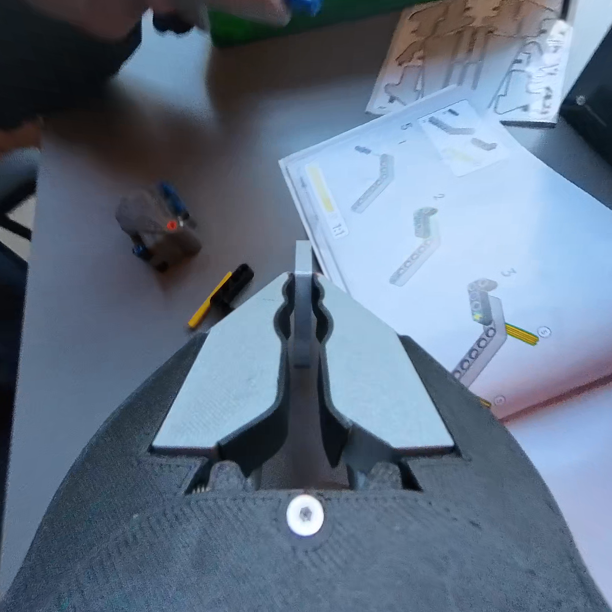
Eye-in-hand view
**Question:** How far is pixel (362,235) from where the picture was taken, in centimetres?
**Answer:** 17.4 centimetres.

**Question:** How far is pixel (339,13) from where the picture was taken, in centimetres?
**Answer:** 23.4 centimetres.

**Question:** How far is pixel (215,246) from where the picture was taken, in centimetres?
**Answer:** 19.7 centimetres.

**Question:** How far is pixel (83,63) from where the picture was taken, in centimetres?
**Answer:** 24.8 centimetres.

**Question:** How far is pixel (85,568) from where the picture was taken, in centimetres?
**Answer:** 4.4 centimetres.

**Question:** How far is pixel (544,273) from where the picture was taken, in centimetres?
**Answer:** 13.2 centimetres.

